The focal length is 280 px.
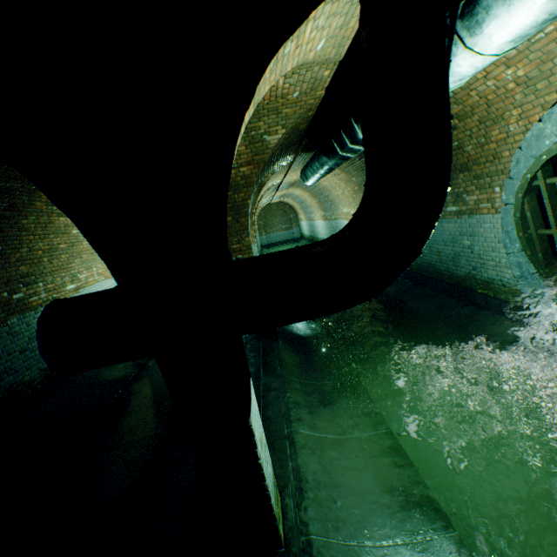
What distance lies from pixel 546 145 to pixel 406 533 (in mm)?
4729

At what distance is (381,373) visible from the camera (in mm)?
5094

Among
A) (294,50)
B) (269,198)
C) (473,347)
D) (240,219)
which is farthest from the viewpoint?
(269,198)

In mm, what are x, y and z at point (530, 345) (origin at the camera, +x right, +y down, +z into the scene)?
(4011, 1074, 4434)

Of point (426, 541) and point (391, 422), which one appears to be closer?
point (426, 541)

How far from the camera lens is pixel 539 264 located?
4.13 metres

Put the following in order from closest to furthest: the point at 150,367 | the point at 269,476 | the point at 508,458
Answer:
the point at 269,476 → the point at 508,458 → the point at 150,367

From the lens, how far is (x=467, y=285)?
623 cm

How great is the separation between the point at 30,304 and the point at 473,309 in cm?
957

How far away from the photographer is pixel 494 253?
17.3 ft

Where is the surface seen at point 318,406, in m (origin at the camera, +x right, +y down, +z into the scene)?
(0.60, 1.94, 4.21)

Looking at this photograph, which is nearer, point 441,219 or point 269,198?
point 441,219

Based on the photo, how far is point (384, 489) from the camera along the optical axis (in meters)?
2.92

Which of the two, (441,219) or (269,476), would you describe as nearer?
(269,476)

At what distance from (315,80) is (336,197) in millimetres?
10325

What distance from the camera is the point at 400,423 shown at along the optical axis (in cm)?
391

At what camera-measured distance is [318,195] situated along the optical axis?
16.6 m

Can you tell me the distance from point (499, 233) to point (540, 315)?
1586mm

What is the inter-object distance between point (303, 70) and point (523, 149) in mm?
3220

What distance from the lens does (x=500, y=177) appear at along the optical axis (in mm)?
4707

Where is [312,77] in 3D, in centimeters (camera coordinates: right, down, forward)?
(47, -275, 382)

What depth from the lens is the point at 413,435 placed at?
367 cm

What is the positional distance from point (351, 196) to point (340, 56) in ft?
29.0
